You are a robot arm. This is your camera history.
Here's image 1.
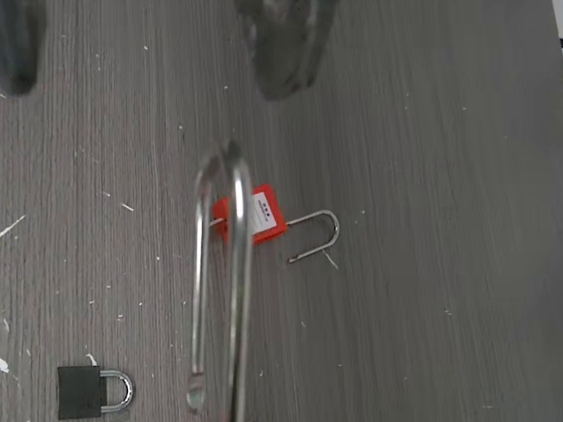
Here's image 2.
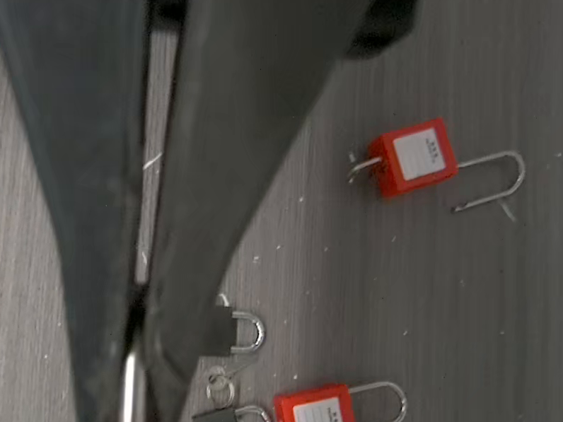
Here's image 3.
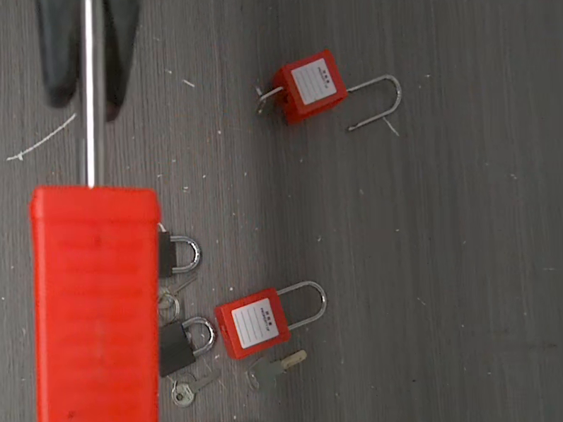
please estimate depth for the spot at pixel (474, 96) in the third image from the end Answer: Approx. 58.2cm.
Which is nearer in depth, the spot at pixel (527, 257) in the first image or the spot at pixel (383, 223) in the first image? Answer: The spot at pixel (383, 223) in the first image.
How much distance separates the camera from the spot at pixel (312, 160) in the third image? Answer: Approx. 41.9cm.
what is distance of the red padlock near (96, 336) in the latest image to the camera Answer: Approx. 7.0cm.
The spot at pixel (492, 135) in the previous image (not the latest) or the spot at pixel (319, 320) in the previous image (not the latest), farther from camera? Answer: The spot at pixel (492, 135) in the previous image (not the latest).
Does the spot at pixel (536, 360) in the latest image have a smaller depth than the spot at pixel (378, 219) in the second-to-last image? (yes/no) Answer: No.
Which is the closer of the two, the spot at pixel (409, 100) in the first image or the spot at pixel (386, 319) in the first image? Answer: The spot at pixel (386, 319) in the first image.
